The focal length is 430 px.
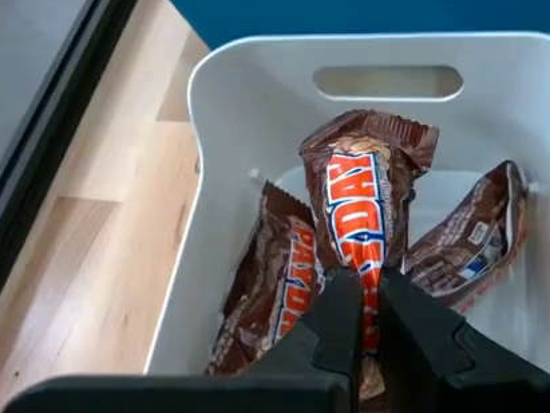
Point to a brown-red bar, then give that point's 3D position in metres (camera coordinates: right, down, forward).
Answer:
[364,219], at (0.023, 0.003, 0.106)

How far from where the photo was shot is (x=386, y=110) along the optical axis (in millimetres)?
175

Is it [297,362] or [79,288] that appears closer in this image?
[297,362]

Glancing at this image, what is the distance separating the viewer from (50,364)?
22.1 cm

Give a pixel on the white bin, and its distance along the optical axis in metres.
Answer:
(225, 124), 0.177 metres

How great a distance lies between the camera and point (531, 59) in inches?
5.23

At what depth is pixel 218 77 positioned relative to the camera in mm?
167

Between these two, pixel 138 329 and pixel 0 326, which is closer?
pixel 138 329

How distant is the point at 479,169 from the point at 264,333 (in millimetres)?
121

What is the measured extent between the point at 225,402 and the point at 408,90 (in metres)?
0.22

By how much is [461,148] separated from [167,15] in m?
0.23

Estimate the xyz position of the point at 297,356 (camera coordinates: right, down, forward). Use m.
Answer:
(0.003, 0.022, 0.063)

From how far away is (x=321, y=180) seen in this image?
0.12m

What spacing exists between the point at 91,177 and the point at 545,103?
236mm

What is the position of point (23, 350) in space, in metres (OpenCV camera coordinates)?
(-0.123, 0.071, 0.229)

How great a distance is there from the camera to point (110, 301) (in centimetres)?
22.7

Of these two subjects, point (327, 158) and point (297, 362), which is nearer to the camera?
point (297, 362)

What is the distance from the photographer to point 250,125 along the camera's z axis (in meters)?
0.19

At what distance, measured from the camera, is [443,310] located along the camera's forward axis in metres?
0.08
